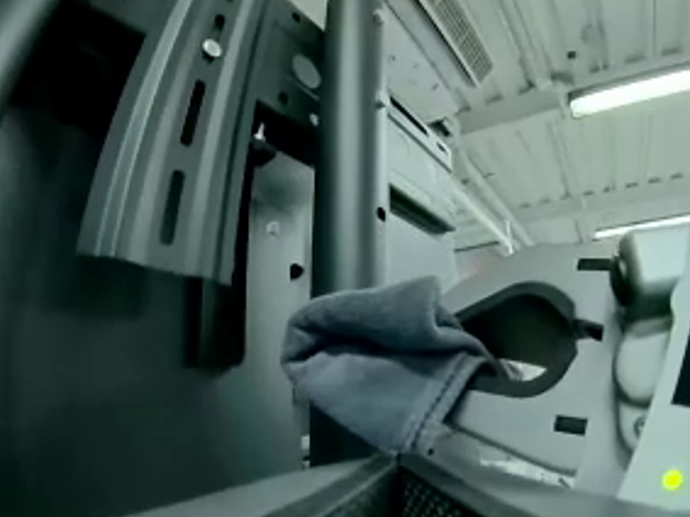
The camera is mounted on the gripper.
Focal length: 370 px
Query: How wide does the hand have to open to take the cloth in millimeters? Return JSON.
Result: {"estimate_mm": 70}
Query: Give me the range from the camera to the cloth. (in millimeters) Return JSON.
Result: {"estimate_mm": 152}
